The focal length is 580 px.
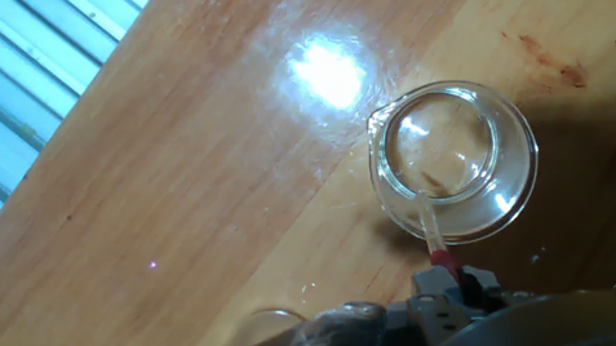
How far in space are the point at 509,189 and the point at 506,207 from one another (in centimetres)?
1.0

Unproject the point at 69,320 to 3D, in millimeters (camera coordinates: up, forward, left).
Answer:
(-102, 424, 165)

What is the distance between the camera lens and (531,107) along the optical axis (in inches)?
14.38

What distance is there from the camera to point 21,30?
0.409m

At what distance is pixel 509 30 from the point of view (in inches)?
14.24

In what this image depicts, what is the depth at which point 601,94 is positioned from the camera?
1.176 ft

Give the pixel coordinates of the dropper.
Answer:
(429, 229)

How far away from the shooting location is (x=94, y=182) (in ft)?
1.348

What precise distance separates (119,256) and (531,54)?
1.002ft

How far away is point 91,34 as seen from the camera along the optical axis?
0.403 metres

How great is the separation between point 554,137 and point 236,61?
212 millimetres

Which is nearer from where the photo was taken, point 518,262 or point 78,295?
point 518,262

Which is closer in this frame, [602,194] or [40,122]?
[602,194]

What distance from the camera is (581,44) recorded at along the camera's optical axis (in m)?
0.357

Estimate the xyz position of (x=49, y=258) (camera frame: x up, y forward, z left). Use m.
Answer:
(-0.059, 0.421, 0.177)

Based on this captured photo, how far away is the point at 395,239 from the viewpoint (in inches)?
15.23

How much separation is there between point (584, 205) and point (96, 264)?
32.9 cm

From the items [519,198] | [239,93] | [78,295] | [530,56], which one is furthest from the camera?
[78,295]
